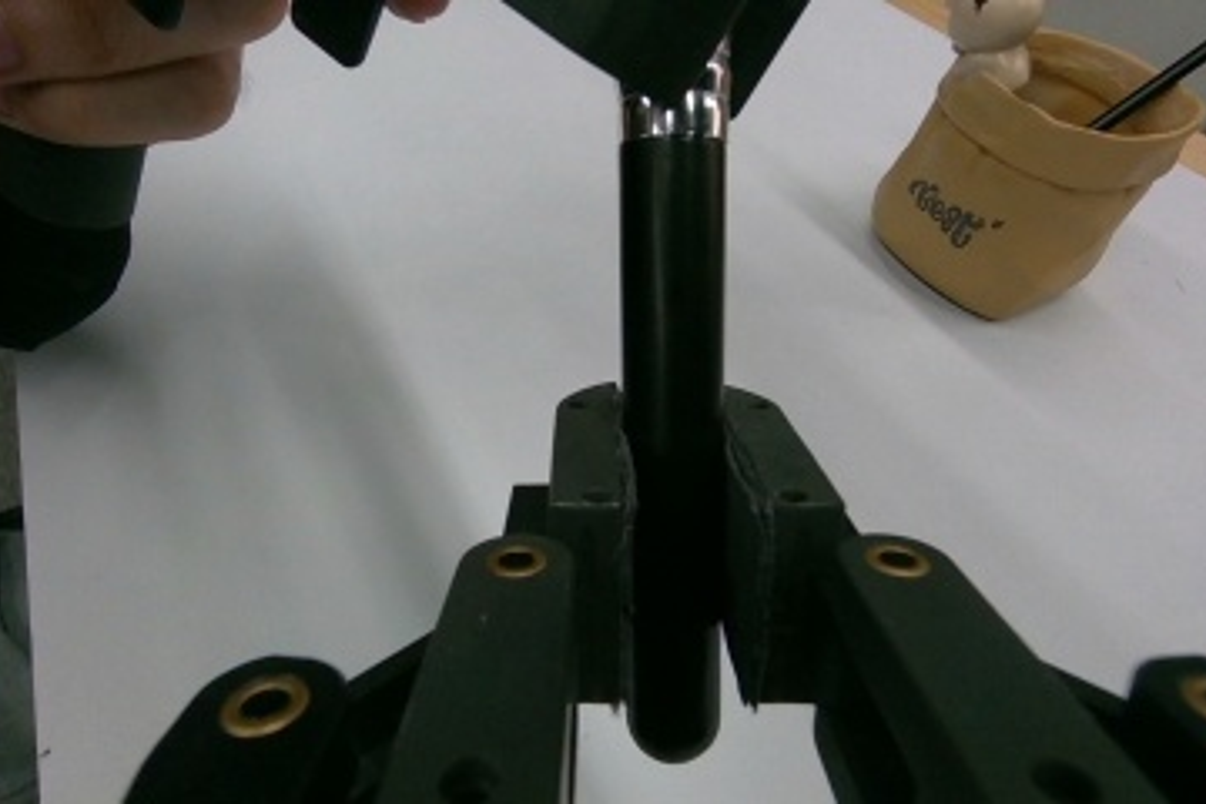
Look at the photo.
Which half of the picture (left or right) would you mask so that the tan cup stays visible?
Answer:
left
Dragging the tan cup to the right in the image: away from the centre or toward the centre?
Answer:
away from the centre
